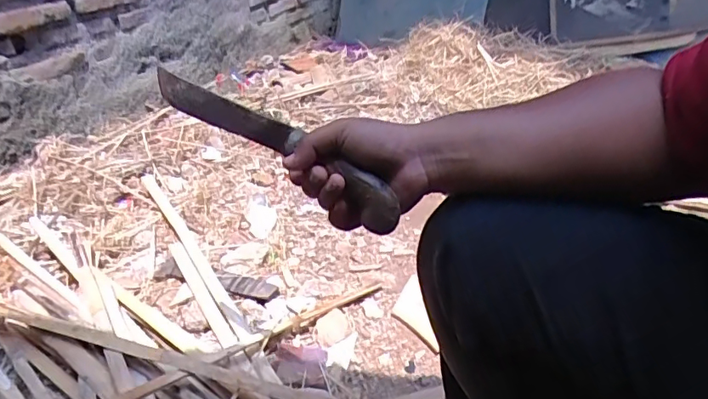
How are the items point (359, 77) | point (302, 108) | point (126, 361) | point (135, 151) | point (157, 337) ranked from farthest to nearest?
point (359, 77), point (302, 108), point (135, 151), point (157, 337), point (126, 361)

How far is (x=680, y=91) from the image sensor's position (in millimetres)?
395

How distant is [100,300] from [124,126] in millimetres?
965

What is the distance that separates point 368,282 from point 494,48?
1801 millimetres

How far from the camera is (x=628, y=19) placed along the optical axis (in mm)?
2424

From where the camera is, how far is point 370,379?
0.849 m

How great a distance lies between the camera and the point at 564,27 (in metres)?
2.615

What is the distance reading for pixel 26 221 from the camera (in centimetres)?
119.8

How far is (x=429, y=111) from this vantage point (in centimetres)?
201.8

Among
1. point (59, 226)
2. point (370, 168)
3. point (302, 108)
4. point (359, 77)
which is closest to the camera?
point (370, 168)

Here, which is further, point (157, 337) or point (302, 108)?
point (302, 108)

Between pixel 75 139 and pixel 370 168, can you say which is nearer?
pixel 370 168

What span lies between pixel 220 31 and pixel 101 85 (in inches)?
31.57

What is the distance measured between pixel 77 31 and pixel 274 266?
109.7 cm

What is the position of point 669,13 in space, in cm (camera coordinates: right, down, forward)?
(145.1, -85.7, 239.7)

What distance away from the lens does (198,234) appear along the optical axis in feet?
3.785

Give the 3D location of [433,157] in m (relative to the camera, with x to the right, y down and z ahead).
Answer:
(0.069, -0.036, 0.451)

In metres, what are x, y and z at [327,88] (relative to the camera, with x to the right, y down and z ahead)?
(-0.101, -0.425, 1.999)

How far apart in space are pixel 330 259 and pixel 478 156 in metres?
0.710

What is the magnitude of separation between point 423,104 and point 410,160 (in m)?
1.683

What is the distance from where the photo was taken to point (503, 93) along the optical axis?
213.9 cm

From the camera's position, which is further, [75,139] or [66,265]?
[75,139]

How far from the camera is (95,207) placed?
4.040ft
